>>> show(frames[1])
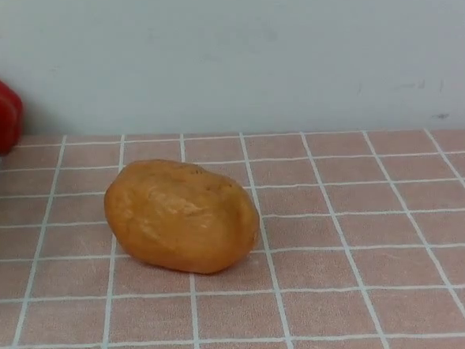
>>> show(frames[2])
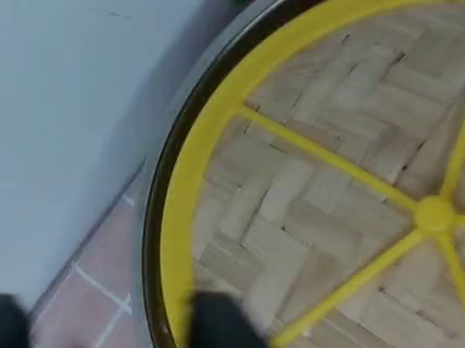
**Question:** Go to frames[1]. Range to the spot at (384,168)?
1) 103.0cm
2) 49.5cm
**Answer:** 2

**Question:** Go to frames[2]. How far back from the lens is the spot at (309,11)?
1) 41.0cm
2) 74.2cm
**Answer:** 1

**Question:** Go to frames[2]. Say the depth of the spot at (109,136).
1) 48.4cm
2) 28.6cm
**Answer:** 1

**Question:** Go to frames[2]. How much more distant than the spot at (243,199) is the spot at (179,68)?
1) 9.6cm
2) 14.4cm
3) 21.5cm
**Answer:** 1

